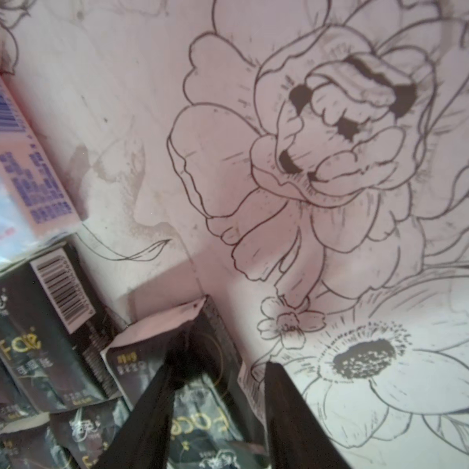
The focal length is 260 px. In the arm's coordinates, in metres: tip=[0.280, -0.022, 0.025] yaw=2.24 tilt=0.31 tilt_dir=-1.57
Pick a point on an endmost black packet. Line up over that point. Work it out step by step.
Endmost black packet: pixel (199, 421)
Where the gripper would land: (221, 380)
Error right in the picture ≈ -0.006 m
Error up in the picture ≈ -0.013 m
Picture right, in the arm's axes = (cos(yaw), sin(yaw)) = (cos(2.24), sin(2.24)) = (-0.620, 0.784)
Picture up, in the arm's axes = (-sin(yaw), cos(yaw)) = (-0.784, -0.620)
Move = error right × picture right + error up × picture up = -0.006 × (-0.620, 0.784) + (-0.013) × (-0.784, -0.620) = (0.014, 0.003) m
New position = tip + move = (0.280, -0.022) + (0.014, 0.003) = (0.294, -0.019) m
Length of the move = √(0.014² + 0.003²) = 0.014 m
Lined up already (within 0.02 m)? 0.014 < 0.02, so yes
